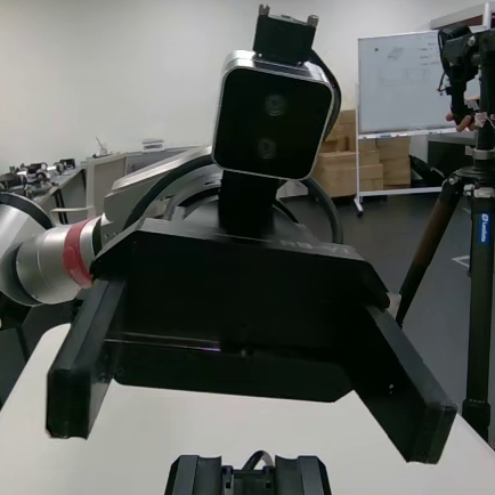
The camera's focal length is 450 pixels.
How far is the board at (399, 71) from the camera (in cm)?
417.0
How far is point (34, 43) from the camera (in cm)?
439.5
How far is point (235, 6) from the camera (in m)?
4.627
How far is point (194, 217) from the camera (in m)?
0.196
